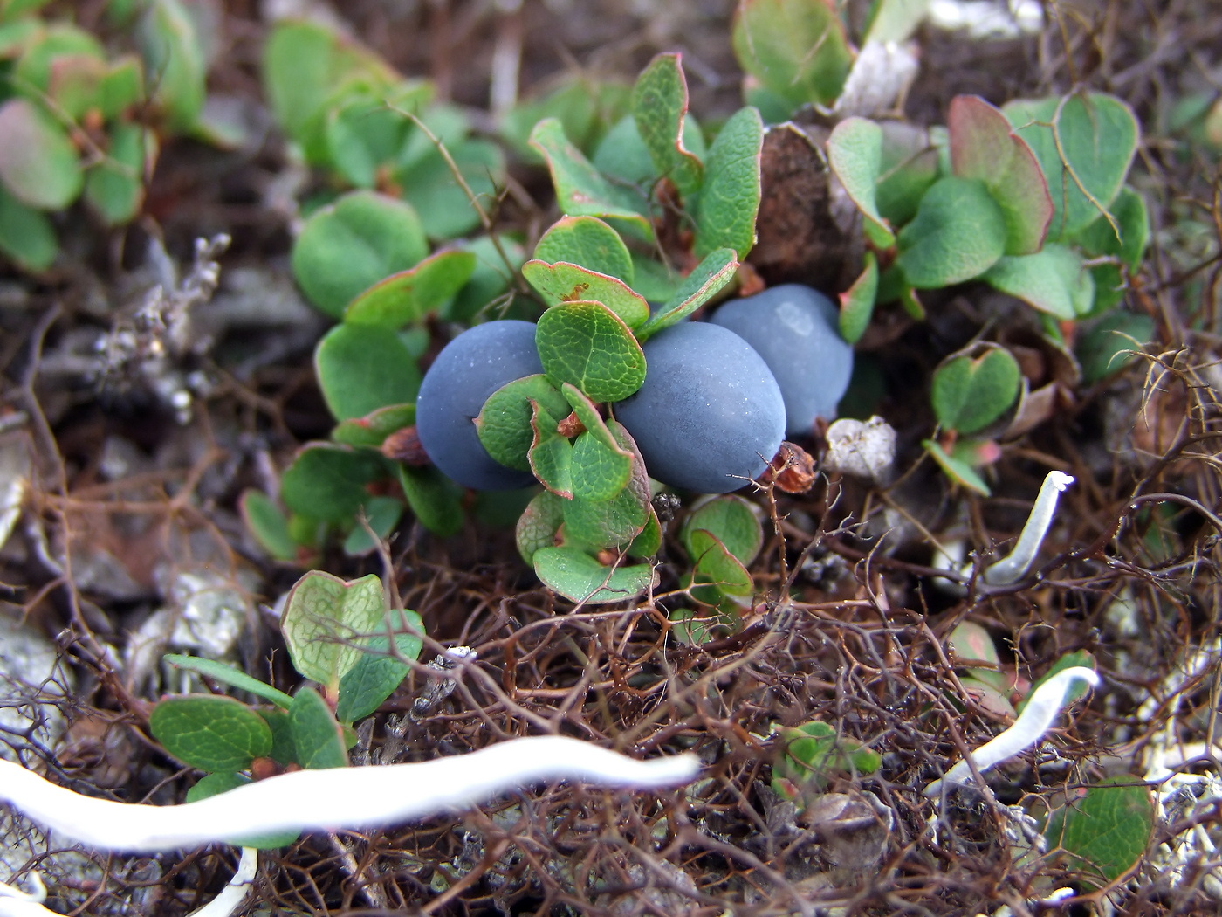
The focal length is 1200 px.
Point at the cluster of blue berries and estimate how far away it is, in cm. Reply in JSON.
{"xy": [676, 401], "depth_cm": 6.9}
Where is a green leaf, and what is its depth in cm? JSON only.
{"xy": [1001, 170], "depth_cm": 7.7}
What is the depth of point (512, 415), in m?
0.069
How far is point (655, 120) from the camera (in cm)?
7.8
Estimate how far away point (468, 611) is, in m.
0.080
